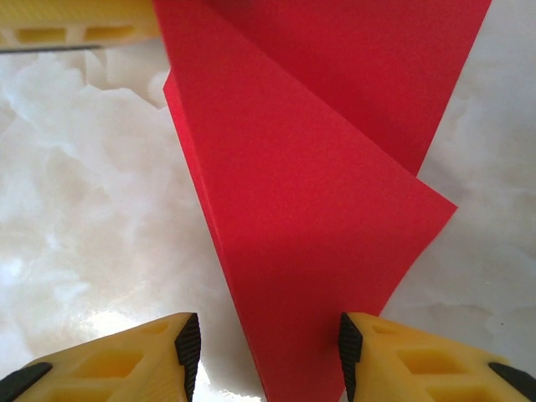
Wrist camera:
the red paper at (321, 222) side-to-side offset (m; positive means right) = 0.015
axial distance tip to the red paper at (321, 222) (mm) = 15
